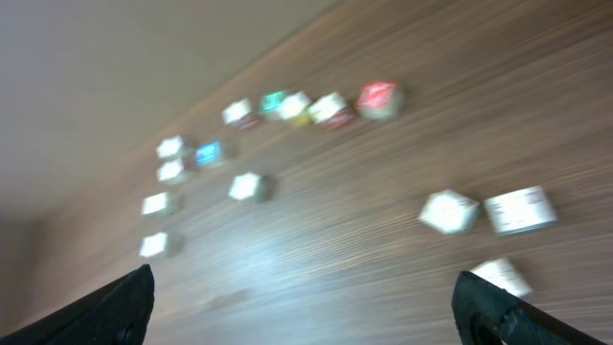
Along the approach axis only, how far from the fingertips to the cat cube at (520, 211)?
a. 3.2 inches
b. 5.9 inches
b
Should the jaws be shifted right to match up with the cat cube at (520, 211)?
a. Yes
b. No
a
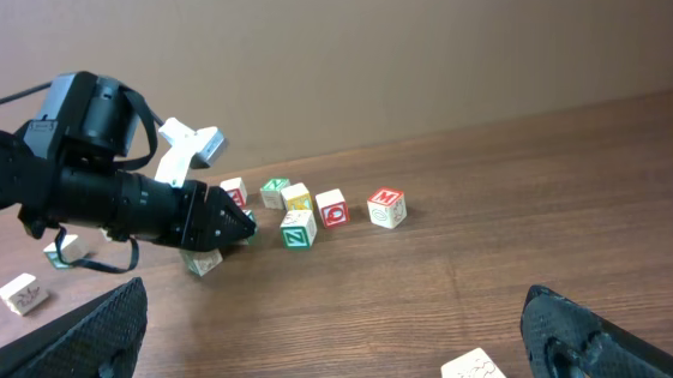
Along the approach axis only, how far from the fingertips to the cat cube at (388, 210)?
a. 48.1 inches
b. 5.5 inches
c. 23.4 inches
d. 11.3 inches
d
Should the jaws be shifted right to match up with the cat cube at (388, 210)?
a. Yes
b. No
a
